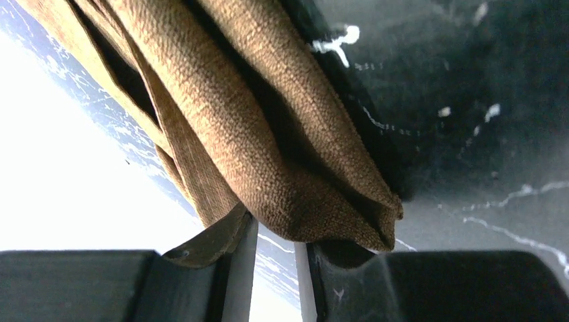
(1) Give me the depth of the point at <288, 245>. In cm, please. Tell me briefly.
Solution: The point at <288, 245> sits about 22.7 cm away.
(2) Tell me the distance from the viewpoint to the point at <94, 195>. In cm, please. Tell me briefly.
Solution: 54.8 cm or so.
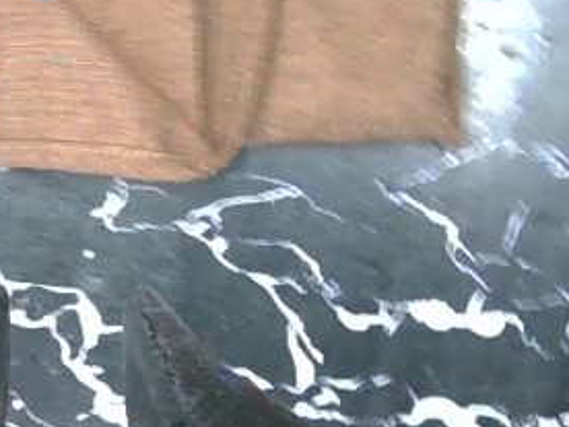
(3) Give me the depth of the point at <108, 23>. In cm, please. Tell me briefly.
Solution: The point at <108, 23> sits about 28.2 cm away.
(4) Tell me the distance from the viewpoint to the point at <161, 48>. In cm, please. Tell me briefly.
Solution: 28.1 cm or so.
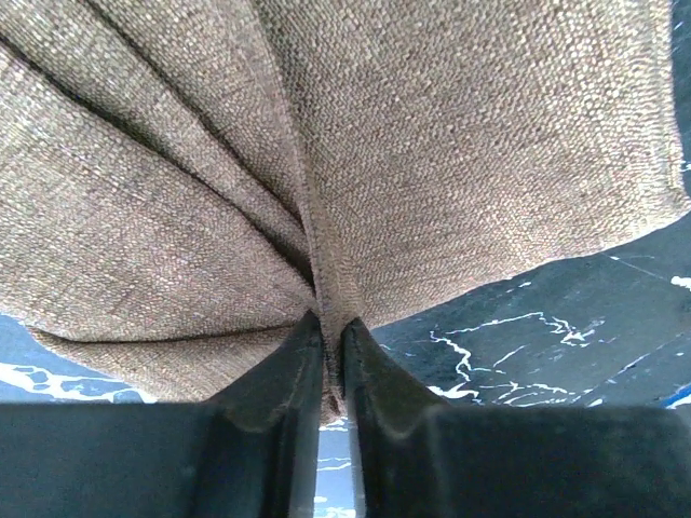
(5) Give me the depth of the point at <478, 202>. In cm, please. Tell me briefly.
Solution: The point at <478, 202> sits about 11.8 cm away.
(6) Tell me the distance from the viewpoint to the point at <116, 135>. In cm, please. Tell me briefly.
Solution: 9.3 cm or so.
